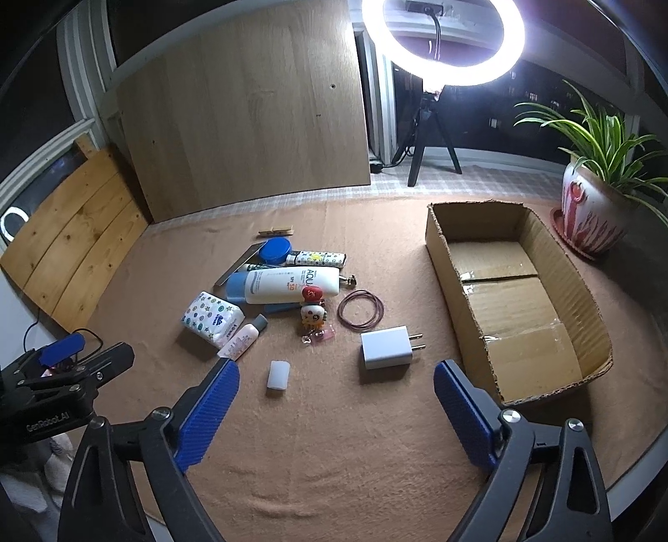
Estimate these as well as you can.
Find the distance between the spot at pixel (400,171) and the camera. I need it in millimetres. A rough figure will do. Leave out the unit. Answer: 515
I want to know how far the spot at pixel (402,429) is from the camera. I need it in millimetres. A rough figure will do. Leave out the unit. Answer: 210
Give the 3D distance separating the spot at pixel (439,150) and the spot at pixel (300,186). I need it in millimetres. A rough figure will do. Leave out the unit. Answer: 357
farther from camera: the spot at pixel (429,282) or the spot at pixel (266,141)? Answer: spot at pixel (266,141)
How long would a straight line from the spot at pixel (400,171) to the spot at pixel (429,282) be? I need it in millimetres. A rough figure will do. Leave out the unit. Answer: 323
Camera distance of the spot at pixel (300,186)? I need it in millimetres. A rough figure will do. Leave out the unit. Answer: 500
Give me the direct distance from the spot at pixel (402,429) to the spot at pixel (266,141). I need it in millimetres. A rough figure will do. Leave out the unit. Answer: 518
